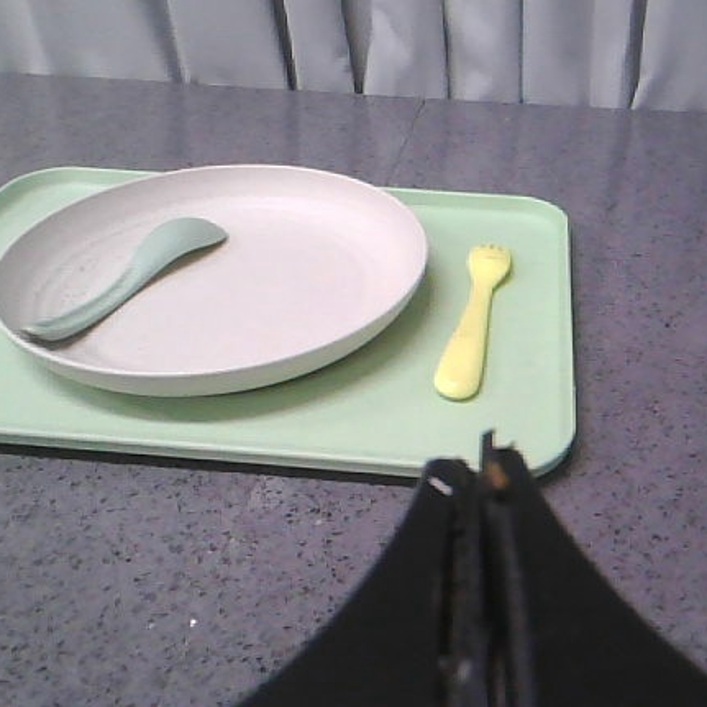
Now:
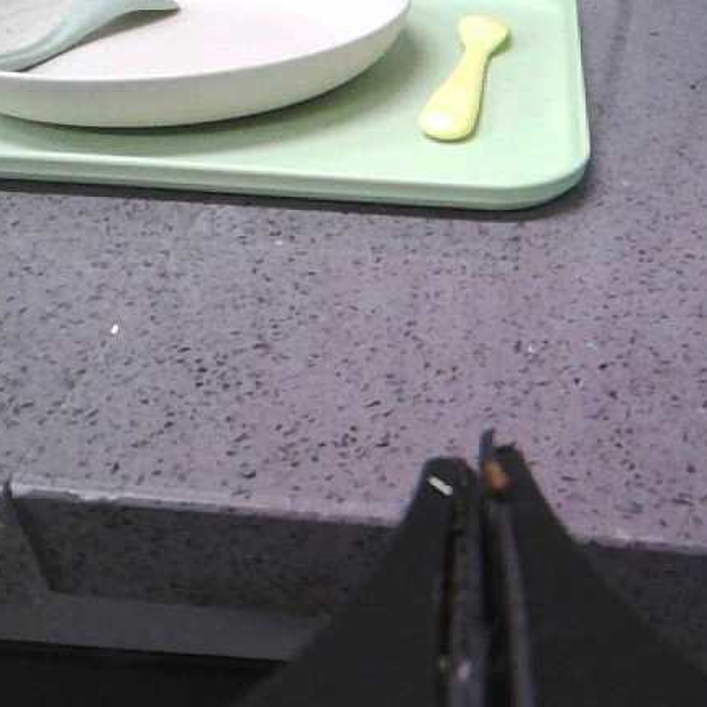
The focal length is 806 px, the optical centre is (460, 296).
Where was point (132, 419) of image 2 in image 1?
out of view
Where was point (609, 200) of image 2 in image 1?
[591, 468]
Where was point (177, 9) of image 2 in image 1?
[227, 237]
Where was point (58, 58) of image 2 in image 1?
[129, 302]
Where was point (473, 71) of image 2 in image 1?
[479, 313]
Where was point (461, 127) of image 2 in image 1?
[469, 386]
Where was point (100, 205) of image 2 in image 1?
[172, 478]
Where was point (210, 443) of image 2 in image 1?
out of view
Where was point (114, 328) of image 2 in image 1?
[191, 622]
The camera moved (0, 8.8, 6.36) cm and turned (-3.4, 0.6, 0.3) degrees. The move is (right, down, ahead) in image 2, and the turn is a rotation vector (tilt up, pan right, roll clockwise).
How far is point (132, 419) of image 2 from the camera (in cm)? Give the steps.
Same point in image 1: out of view, so can't triangulate
Estimated depth ≈ 19.6 cm
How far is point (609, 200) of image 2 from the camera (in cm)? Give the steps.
Same point in image 1: (591, 468)
Lens distortion: small
Corrected for the turn = (591, 468) rotated by (3.4, -0.6, -0.3) degrees = (582, 418)
Shift in y = 418 - 200 = 218 px
Pixels from centre = 418 - 296 = 122 px
Depth = (focal length × move down - pixels from centre × move ahead) / shift = (806 × 8.8 - 122 × 6.36) / 218 = (7092.8 - 775.92) / 218 = 6316.88 / 218 = 29.0 cm
